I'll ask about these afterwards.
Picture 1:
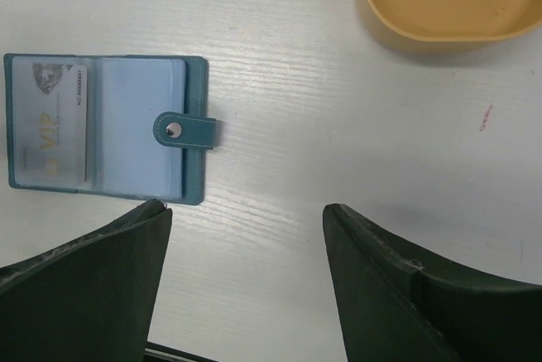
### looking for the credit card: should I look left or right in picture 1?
Left

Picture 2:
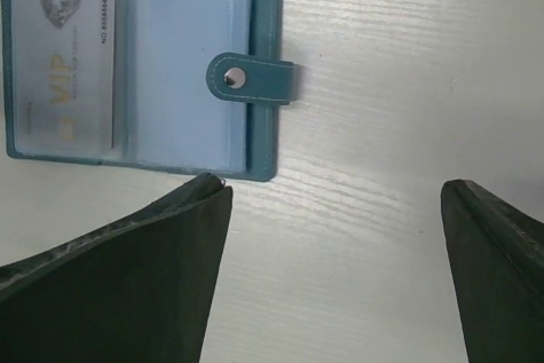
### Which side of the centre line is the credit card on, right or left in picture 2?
Left

